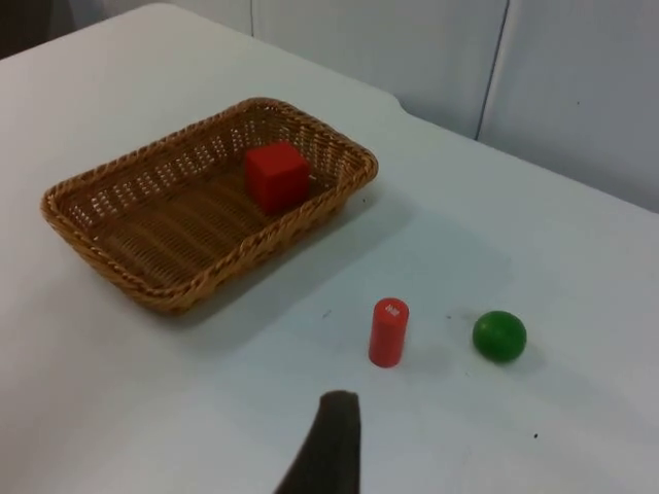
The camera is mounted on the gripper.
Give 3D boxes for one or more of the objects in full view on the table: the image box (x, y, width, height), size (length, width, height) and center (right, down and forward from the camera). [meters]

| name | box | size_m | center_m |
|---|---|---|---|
| red cylinder | [369, 298, 40, 69] | [0.028, 0.026, 0.062] | [0.049, 0.077, 0.527] |
| green ball | [473, 311, 53, 52] | [0.039, 0.033, 0.040] | [0.144, 0.083, 0.541] |

